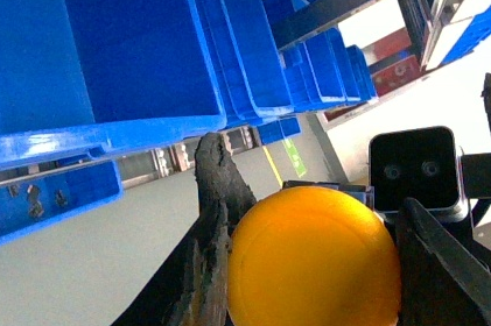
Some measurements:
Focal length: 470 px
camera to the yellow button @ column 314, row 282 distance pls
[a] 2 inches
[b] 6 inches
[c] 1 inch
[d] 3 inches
[d] 3 inches
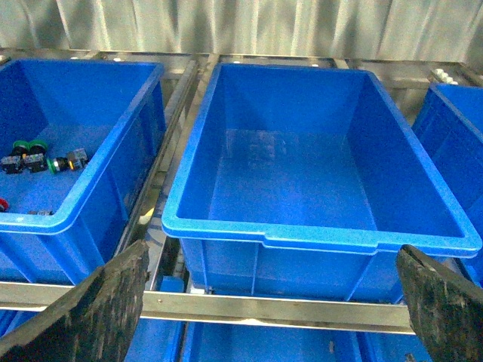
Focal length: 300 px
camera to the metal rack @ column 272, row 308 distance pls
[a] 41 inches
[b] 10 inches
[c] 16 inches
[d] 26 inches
[c] 16 inches
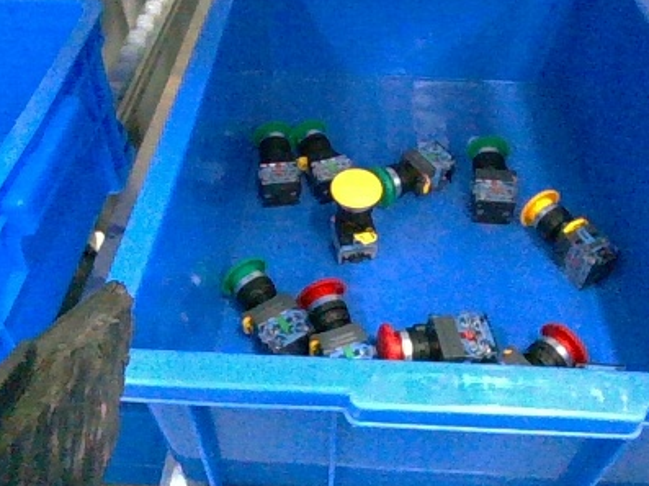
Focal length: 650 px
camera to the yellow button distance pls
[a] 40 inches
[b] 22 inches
[b] 22 inches
